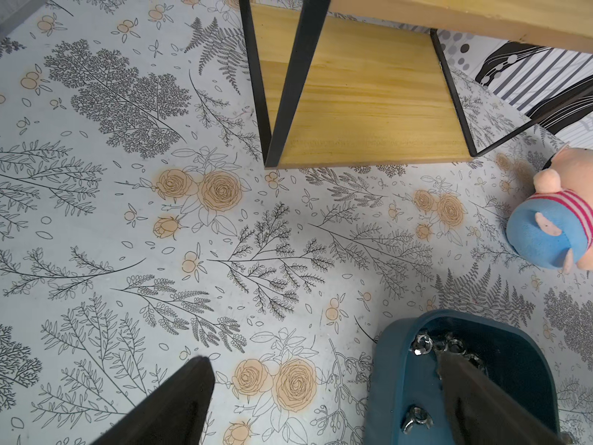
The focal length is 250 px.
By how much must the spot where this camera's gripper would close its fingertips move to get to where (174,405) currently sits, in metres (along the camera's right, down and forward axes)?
(-0.046, 0.002, -0.015)

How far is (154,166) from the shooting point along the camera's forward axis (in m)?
0.251

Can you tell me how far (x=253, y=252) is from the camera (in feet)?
0.818

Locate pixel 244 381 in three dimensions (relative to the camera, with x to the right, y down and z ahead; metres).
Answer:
(-0.043, 0.128, 0.219)

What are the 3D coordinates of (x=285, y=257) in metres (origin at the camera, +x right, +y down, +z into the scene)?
(-0.009, 0.033, 0.255)

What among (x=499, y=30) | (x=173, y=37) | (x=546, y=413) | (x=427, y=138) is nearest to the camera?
(x=499, y=30)

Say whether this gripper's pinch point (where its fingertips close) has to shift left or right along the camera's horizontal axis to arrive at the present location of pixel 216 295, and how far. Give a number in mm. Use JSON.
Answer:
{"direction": "left", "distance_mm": 80}

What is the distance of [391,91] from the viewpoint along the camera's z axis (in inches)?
13.24

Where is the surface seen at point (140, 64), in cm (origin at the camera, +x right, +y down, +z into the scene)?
(-15.8, -15.1, 27.3)

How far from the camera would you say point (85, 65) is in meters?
0.260

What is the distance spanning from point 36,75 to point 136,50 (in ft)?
0.279

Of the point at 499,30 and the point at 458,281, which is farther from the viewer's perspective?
the point at 458,281

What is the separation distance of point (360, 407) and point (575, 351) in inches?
12.83

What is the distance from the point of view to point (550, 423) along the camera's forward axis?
0.203 metres

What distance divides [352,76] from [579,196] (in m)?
0.322

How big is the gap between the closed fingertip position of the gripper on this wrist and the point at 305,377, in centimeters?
15.9

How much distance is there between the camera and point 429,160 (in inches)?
12.80

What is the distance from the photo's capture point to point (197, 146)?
26.4cm

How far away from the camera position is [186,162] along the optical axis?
0.258 meters

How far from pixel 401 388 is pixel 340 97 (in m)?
0.297

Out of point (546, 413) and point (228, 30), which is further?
point (228, 30)

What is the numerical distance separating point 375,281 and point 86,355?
256 mm

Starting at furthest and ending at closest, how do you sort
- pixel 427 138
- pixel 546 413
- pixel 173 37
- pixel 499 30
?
pixel 427 138, pixel 173 37, pixel 546 413, pixel 499 30

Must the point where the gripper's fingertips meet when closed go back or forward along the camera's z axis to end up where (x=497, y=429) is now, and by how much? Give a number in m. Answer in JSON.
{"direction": "back", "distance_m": 0.039}

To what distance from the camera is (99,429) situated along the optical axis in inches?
7.66

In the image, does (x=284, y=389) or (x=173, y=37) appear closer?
(x=284, y=389)

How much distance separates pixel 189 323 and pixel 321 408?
0.138 metres
